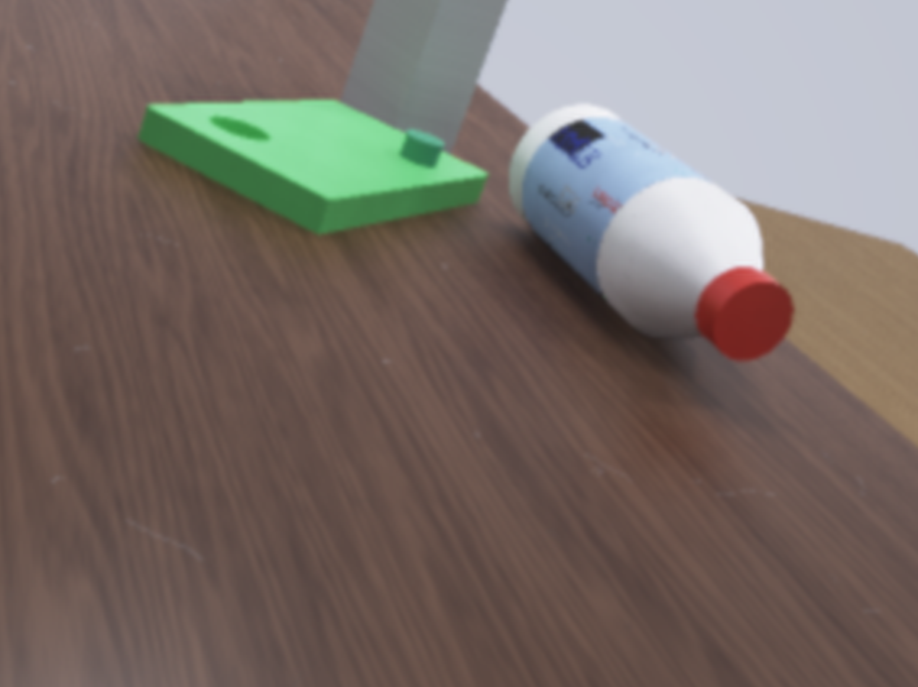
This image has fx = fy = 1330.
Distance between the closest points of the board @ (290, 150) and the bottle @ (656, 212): 16 mm
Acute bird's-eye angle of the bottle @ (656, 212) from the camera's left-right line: 69 degrees
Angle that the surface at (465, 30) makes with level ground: 90 degrees
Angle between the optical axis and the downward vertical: 70 degrees
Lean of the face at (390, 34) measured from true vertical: 0 degrees
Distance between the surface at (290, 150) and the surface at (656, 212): 140 mm
